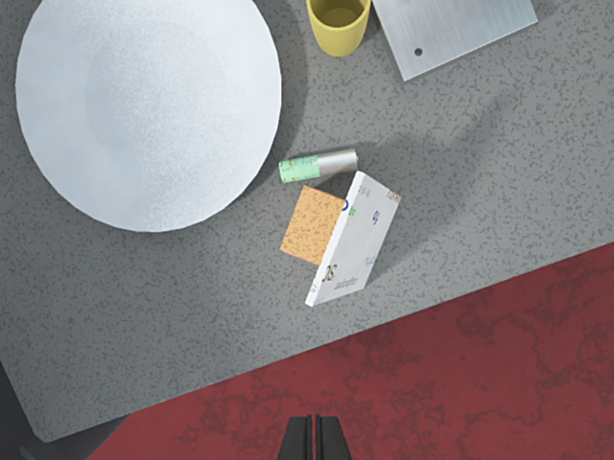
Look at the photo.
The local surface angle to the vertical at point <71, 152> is 66°.
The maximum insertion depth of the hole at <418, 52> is 0.8 cm.
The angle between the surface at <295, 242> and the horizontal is 0°.
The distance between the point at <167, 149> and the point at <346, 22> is 19.0 cm.
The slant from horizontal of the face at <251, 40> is 24°.
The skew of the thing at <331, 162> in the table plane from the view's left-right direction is 10°.
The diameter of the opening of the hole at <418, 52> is 0.6 cm.
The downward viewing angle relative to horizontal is 82°.
